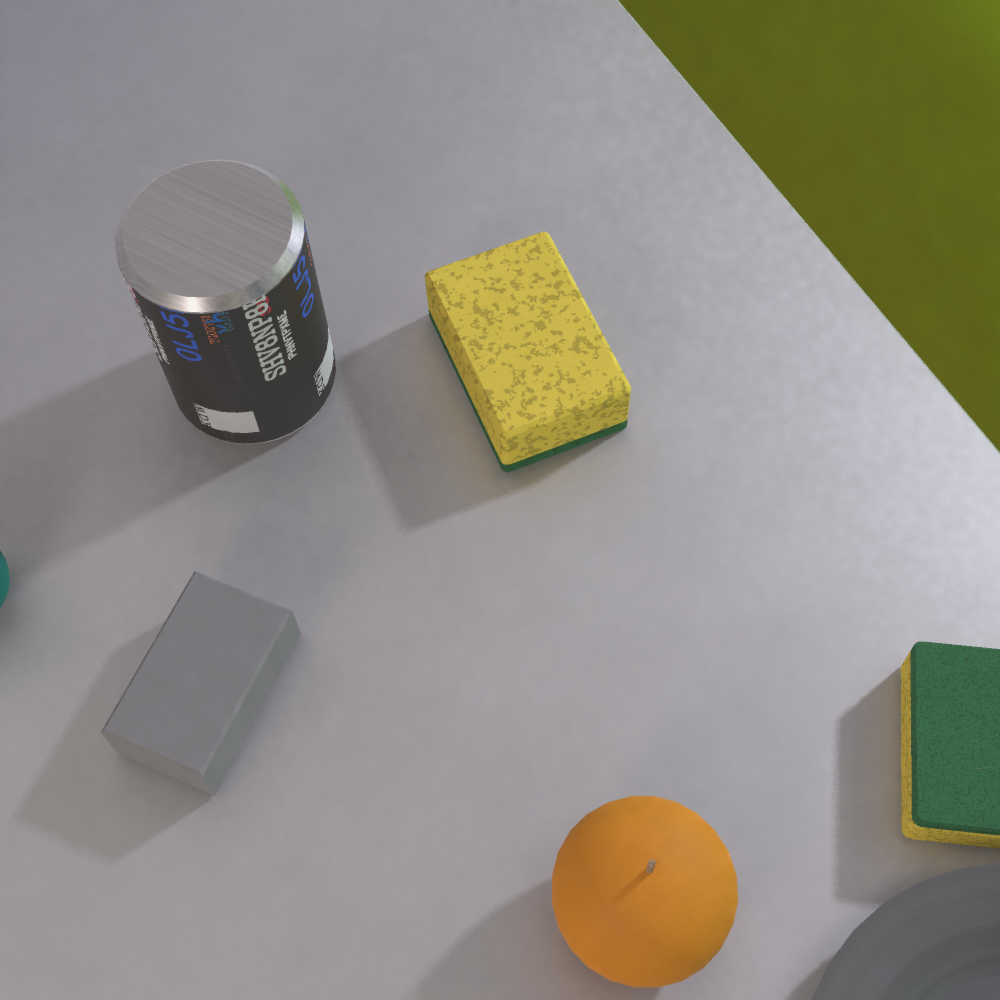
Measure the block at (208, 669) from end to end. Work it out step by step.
Physical size ≈ 7.7 cm
Edge pixels: (155, 769), (249, 593)
Size in pixels = sqrt((249 - 155)^2 + (769 - 593)^2) = 200 px
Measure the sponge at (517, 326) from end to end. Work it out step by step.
Physical size ≈ 9.7 cm
Edge pixels: (482, 252), (574, 446)
Size in pixels = sqrt((574 - 482)^2 + (446 - 252)^2) = 215 px
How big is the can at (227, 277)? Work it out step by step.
Physical size ≈ 12.5 cm
Edge pixels: (180, 166), (292, 432)
Size in pixels = sqrt((292 - 180)^2 + (432 - 166)^2) = 289 px
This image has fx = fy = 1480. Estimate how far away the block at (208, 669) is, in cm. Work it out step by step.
Distance = focal length * physical size / size in pixels = 1480 * 7.7 / 200 = 57.0 cm
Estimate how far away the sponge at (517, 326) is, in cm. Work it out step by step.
Distance = focal length * physical size / size in pixels = 1480 * 9.7 / 215 = 66.8 cm
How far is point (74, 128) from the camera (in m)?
0.741
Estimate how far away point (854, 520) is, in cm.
63.1
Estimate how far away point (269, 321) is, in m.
0.579
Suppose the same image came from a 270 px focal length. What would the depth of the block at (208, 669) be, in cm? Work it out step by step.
Distance = focal length * physical size / size in pixels = 270 * 7.7 / 200 = 10.4 cm
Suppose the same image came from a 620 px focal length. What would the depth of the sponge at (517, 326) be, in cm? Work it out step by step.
Distance = focal length * physical size / size in pixels = 620 * 9.7 / 215 = 28.0 cm
